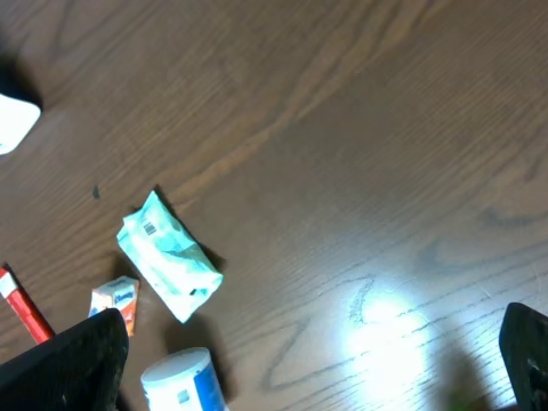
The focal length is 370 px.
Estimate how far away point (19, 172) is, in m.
0.469
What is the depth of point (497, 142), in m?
0.344
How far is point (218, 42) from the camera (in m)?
0.390
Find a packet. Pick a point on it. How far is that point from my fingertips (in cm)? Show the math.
Where the fingertips would meet: at (306, 340), depth ≈ 9.5 cm
Packet: at (167, 256), depth ≈ 41.0 cm
Ahead = object depth - fingertip depth = 41.0 - 9.5 = 31.5 cm
Right of the fingertips ≈ -15.5 cm
Down from the fingertips ≈ 2.3 cm
Total distance = √(ahead² + right² + down²) = √(31.5² + (-15.5)² + 2.3²) = 35.2 cm
